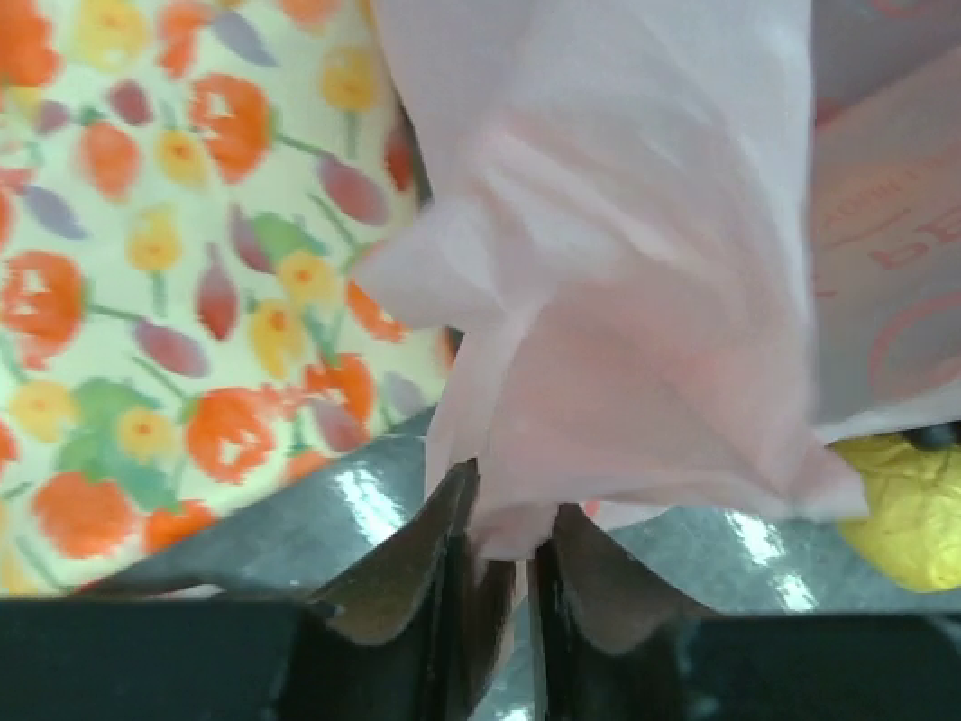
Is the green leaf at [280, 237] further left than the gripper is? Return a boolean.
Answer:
true
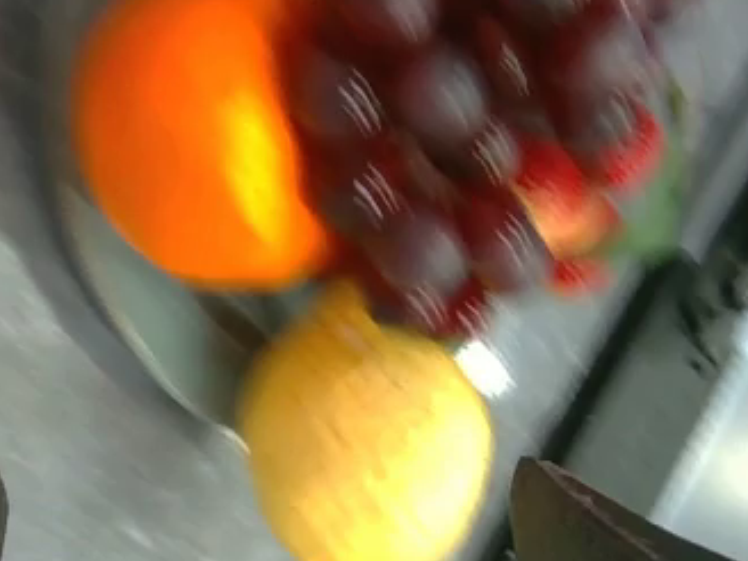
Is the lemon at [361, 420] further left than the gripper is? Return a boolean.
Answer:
false
